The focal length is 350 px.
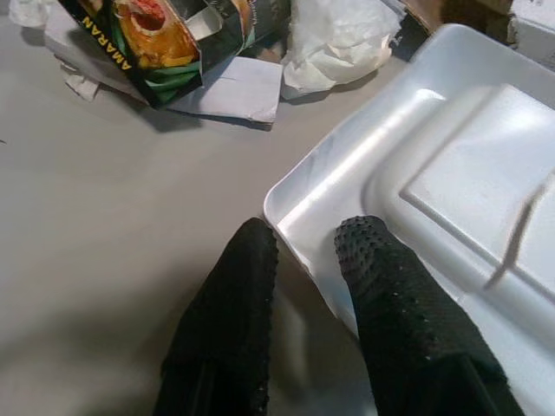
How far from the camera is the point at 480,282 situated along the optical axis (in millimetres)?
101

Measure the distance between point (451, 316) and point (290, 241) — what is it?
2.72 inches

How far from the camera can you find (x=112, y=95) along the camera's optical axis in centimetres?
16.3

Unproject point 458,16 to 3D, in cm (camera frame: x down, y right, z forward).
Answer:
(-10.9, 10.1, 20.0)

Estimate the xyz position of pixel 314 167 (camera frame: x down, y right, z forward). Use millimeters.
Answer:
(-15, 13, 133)

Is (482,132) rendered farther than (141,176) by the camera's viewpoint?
No

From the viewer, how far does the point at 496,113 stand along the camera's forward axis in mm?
119

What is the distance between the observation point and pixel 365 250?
8.1 centimetres

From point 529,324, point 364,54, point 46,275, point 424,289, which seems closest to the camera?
point 424,289

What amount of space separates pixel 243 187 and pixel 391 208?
0.201 feet

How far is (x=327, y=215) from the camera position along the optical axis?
0.13 meters

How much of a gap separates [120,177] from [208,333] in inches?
4.11

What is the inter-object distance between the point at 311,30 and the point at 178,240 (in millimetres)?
107

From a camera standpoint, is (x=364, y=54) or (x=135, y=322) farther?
(x=364, y=54)

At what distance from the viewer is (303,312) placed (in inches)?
4.73

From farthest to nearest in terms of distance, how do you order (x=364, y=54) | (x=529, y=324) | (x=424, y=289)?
(x=364, y=54) → (x=529, y=324) → (x=424, y=289)

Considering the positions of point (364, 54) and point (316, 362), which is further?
point (364, 54)

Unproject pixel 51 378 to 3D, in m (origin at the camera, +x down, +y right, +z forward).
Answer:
(0.054, -0.072, 0.111)

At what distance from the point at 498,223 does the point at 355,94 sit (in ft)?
0.32

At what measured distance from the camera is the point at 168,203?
0.14m

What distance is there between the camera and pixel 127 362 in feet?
0.38

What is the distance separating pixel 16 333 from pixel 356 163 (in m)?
0.13

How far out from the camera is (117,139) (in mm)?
153
